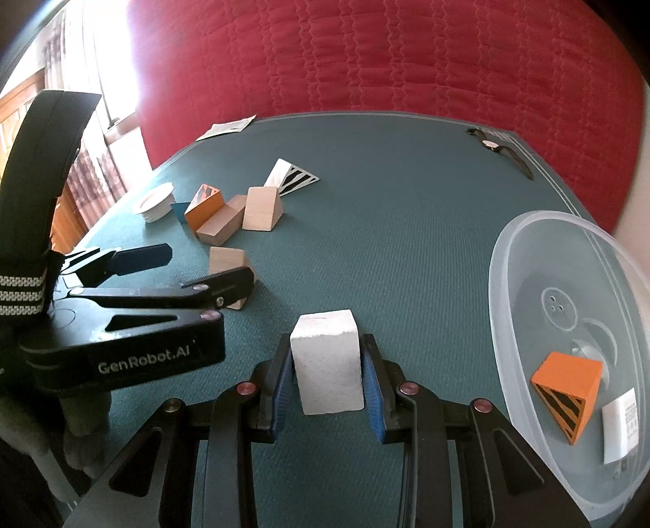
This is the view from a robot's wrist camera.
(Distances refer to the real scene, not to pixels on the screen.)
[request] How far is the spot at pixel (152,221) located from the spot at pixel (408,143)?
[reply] ~359 mm
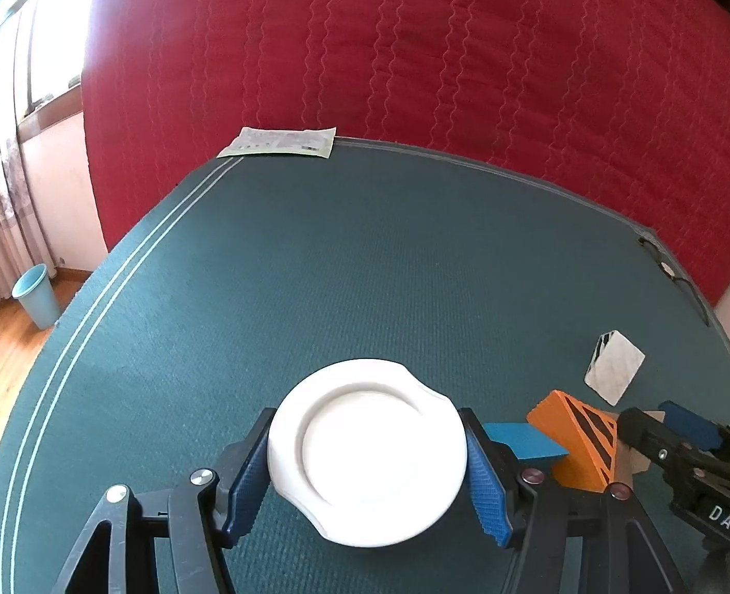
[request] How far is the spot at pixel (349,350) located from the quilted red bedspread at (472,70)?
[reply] ~443 mm
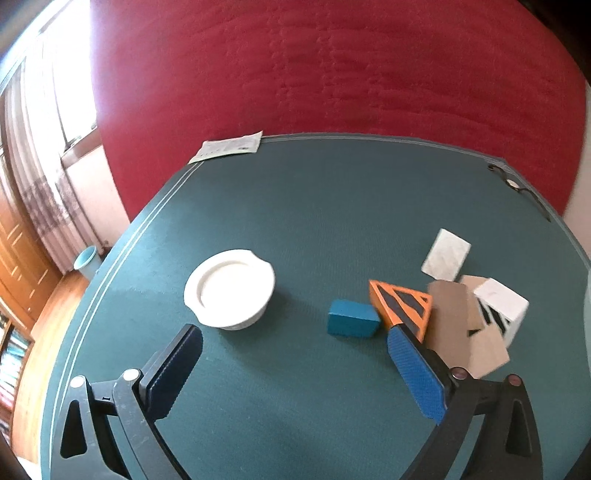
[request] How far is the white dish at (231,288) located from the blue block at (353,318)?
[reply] ~82 mm
